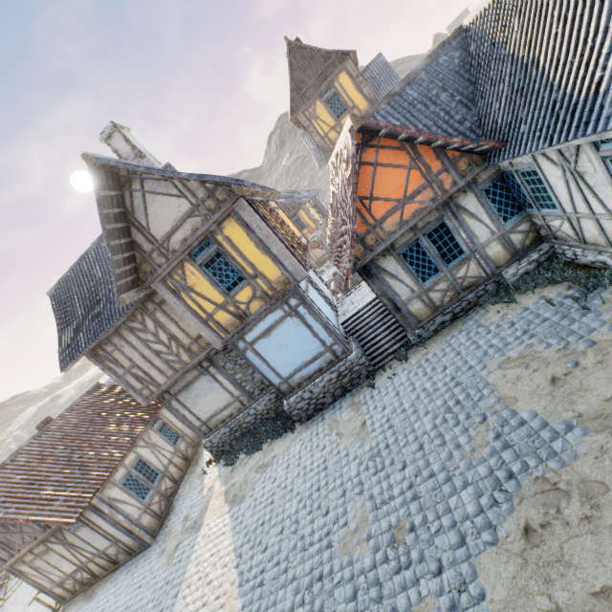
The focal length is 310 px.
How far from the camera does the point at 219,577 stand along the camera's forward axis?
806cm

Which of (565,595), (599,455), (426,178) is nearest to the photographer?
(565,595)

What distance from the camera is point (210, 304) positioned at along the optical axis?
9.95 m

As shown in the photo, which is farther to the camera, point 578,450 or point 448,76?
point 448,76

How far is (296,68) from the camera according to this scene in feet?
58.1

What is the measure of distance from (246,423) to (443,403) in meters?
8.51

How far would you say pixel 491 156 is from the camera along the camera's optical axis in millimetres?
7531

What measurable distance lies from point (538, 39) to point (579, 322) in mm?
5715

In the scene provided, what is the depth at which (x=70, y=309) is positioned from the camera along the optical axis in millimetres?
12094

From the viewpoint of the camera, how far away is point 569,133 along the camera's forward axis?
5.23 metres

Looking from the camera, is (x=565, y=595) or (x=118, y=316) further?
(x=118, y=316)

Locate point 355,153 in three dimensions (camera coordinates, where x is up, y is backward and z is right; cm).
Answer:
(350, -703, 113)

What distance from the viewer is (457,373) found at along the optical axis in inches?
307

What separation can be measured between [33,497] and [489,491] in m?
14.5

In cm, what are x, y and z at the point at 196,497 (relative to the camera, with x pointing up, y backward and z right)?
(-768, -1226, -439)

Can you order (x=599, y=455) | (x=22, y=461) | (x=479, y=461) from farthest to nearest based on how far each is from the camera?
1. (x=22, y=461)
2. (x=479, y=461)
3. (x=599, y=455)

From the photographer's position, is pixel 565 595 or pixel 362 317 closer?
pixel 565 595

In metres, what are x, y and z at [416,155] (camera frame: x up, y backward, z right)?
(3.79, -7.71, 2.78)

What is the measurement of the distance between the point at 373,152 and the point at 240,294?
18.3 feet

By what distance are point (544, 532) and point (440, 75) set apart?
10896 mm

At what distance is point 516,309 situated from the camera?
8.08 meters

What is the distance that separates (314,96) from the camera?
18125mm

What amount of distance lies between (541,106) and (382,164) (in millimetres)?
3223
